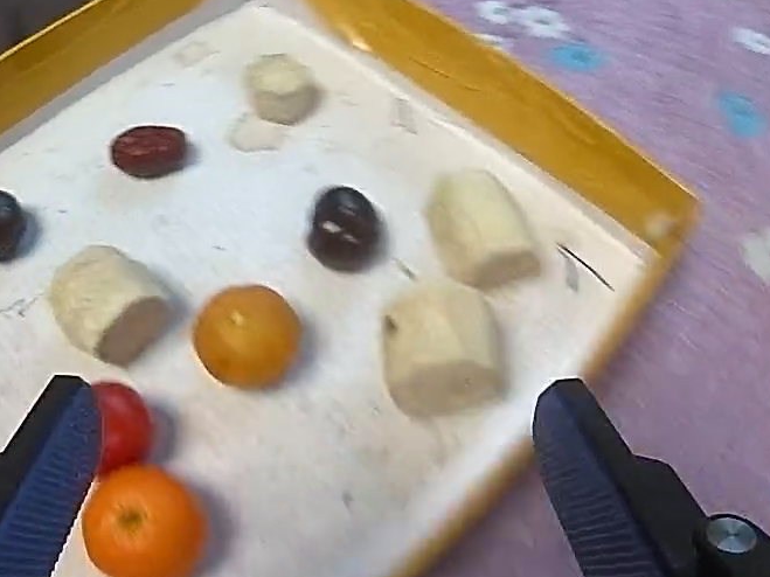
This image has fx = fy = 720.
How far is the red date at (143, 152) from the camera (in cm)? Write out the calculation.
Actual span ≈ 3.0 cm
Endpoints: (110, 152), (187, 152)
Span in pixels = 187 − 110 = 77 px
Depth = focal length × actual span / span in pixels = 720 × 3.0 / 77 = 28.1 cm
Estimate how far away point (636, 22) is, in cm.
32.7
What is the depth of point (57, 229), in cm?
25.9
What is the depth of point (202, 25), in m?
0.324
